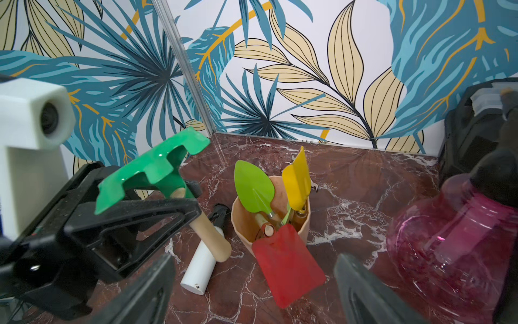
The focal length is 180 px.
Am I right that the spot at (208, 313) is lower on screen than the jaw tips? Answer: Yes.
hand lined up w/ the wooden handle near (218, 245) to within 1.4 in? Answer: no
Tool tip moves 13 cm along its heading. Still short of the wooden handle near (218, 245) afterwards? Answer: no
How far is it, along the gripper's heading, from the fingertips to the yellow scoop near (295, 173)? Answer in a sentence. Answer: Looking down the gripper's axis, the fingertips are behind the yellow scoop near (295, 173) by 6.1 in.
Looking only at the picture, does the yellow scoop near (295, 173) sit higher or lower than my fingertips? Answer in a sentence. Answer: The yellow scoop near (295, 173) is higher in the picture.
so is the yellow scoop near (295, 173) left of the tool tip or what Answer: no
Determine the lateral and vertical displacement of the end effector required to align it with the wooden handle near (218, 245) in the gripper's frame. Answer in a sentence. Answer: Aligning the claw with the wooden handle near (218, 245) in the gripper's own frame takes 1.5 in to the left and 2.9 in down.
